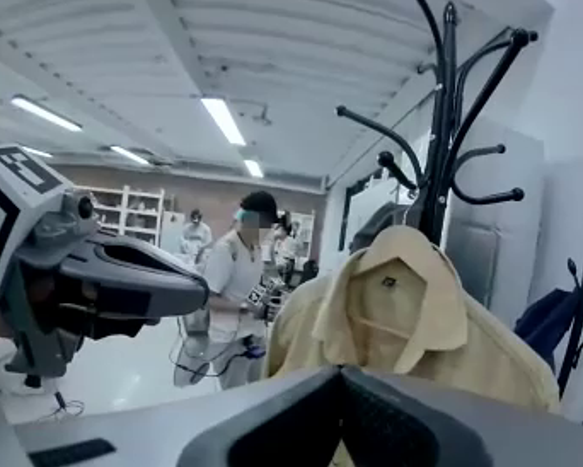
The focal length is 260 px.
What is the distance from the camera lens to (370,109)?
2440mm

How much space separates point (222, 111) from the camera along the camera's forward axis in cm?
228.2

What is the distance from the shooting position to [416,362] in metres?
0.265

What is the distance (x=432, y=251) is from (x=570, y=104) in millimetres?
909

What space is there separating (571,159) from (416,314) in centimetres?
82.8

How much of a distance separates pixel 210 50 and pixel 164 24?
0.589 meters

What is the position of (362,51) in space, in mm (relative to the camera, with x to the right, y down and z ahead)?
(462, -1332, 1599)

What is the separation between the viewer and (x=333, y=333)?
0.374 metres

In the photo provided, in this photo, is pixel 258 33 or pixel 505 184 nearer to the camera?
pixel 505 184

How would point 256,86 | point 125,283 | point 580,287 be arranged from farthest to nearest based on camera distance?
point 256,86
point 580,287
point 125,283

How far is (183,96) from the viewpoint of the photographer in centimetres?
263.8

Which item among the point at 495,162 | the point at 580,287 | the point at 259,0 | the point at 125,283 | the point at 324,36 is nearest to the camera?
the point at 125,283

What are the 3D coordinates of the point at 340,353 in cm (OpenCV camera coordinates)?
(7.0, 18.7, 37.2)

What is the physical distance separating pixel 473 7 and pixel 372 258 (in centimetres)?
160.0

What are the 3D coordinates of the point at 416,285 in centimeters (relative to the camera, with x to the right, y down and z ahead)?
(17.2, 7.4, 32.4)

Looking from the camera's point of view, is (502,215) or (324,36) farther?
(324,36)

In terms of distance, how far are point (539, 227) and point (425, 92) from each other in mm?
1442

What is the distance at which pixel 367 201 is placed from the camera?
1466 millimetres

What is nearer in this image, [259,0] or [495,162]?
[495,162]

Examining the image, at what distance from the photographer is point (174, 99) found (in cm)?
272.6

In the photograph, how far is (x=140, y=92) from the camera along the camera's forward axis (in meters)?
2.664

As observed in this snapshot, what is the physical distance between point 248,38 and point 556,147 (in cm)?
207.1

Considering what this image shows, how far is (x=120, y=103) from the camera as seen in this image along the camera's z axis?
9.680 feet
